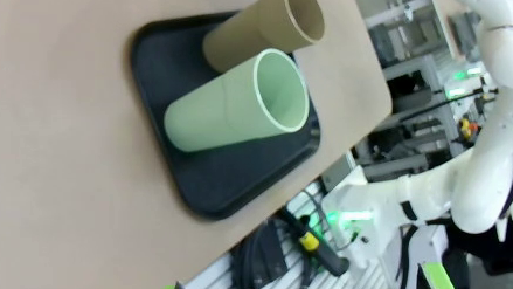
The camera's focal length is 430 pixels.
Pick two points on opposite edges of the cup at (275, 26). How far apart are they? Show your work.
Actual size ≈ 16.8 cm
Edge pixels: (210, 63), (317, 3)
Size in the image = √((317 − 210)² + (63 − 3)²) = 123 px
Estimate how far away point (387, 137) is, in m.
2.751
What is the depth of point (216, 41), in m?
0.563
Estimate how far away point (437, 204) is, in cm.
88.7
